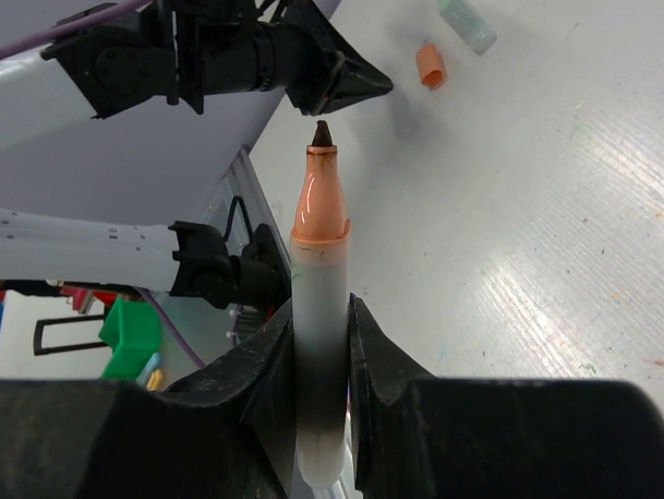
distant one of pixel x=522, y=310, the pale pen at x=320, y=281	Pixel x=522, y=310.
